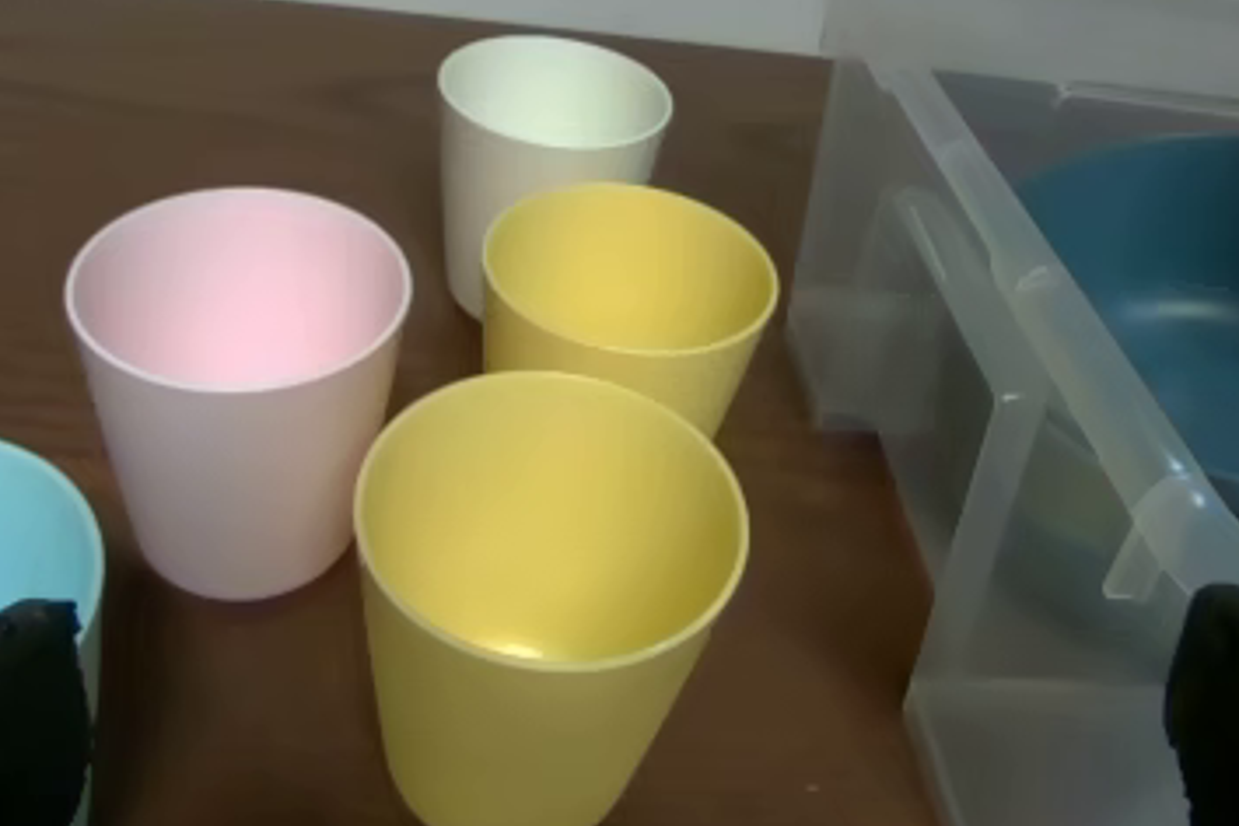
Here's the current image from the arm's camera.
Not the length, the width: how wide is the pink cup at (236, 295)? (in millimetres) About 62 millimetres.
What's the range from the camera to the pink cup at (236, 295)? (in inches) About 11.6 inches.
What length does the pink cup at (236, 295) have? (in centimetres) About 10.0 centimetres.
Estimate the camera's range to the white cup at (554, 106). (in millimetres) About 390 millimetres.
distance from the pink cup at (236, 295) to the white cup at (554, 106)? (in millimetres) About 137 millimetres.
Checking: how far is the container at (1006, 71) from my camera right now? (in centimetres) About 38.7 centimetres.
